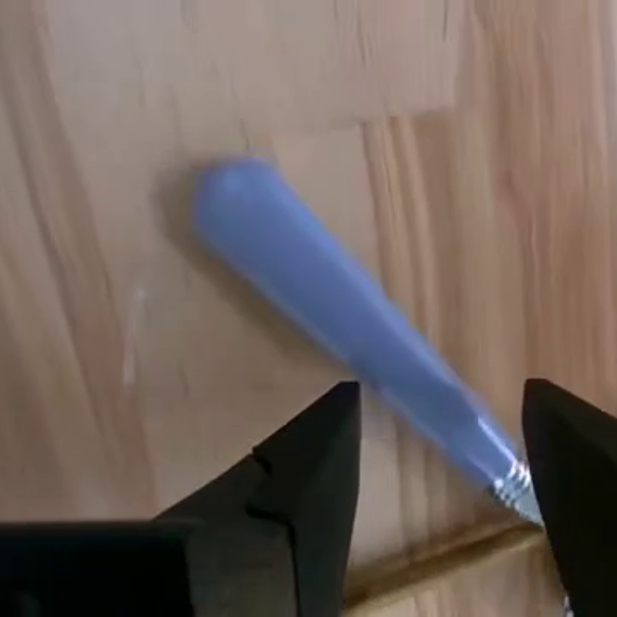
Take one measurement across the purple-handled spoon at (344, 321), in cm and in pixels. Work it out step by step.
True span ~ 11.1 cm
Opposite edges: (205, 168), (526, 520)
Apparent span = sqrt((526 - 205)**2 + (520 - 168)**2) = 476 px
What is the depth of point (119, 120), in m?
0.10
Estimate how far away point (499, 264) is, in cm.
12.9
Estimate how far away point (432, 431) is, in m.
0.12
